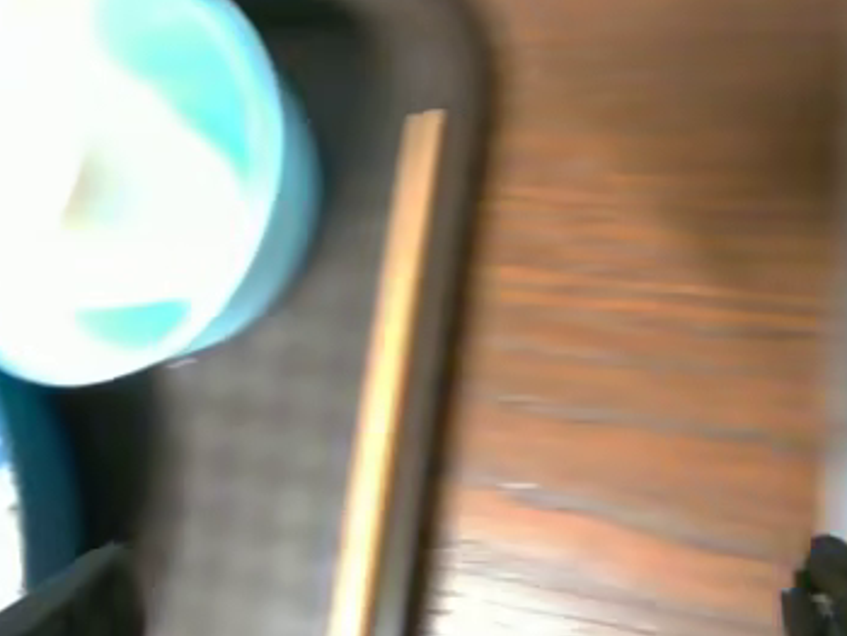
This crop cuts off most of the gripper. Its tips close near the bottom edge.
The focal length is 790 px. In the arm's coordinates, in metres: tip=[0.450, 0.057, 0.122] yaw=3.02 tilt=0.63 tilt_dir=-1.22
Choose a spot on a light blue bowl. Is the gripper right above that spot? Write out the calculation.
Light blue bowl: pixel (211, 180)
Where the gripper would land: (604, 504)
Gap right in the picture ≈ -0.107 m
Gap up in the picture ≈ 0.091 m
Picture right, in the arm's axes = (cos(yaw), sin(yaw)) = (cos(3.02), sin(3.02)) = (-0.993, 0.121)
Picture up, in the arm's axes = (-sin(yaw), cos(yaw)) = (-0.121, -0.993)
Move = gap right × picture right + gap up × picture up = -0.107 × (-0.993, 0.121) + 0.091 × (-0.121, -0.993) = (0.095, -0.103) m
Target = tip + move = (0.450, 0.057) + (0.095, -0.103) = (0.545, -0.046) m
Length of the move = √(0.095² + (-0.103)²) = 0.140 m
Lined up (within 0.02 m)? 0.140 ≥ 0.02, so no
